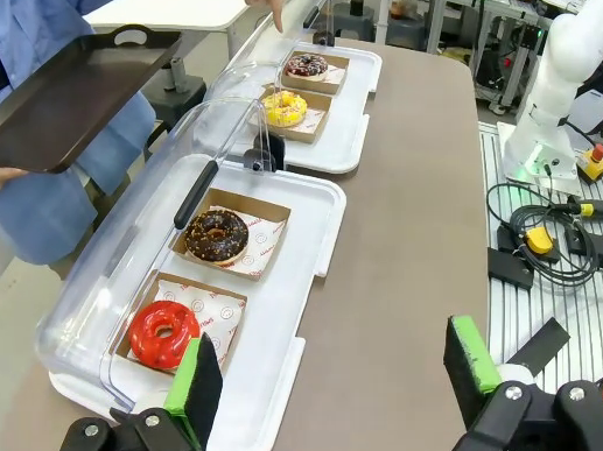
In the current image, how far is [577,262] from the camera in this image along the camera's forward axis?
0.80 metres

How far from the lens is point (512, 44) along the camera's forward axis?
256.9 cm

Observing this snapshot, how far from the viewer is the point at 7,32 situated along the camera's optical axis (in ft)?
1.50

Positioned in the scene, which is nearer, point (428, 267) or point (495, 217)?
point (428, 267)

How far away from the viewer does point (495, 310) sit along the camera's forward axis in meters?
0.74

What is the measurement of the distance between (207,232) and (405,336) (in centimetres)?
31.5

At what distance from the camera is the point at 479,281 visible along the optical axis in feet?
1.99

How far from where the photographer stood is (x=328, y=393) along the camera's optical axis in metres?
0.49

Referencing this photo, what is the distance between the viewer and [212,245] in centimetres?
59.1

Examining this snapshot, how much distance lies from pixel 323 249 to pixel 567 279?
53.6 cm

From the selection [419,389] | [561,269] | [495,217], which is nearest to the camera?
[419,389]

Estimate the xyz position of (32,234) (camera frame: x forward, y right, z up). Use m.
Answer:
(0.583, -0.431, -0.018)

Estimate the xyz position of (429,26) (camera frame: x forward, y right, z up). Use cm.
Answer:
(240.1, 82.3, 126.0)

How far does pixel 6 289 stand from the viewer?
1.46 meters

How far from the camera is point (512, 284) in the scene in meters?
0.77

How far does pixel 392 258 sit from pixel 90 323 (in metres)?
0.43

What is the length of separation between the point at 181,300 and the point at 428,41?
241.4 centimetres

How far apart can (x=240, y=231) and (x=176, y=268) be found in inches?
4.27

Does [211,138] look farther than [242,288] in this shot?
No

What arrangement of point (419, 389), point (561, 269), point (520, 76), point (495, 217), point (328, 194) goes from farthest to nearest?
point (520, 76) > point (495, 217) > point (561, 269) > point (328, 194) > point (419, 389)

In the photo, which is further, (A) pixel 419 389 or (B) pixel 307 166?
(B) pixel 307 166

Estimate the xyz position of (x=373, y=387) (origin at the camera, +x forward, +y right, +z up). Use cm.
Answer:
(50.2, 9.1, -20.4)

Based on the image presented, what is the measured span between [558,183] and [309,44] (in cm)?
72.3
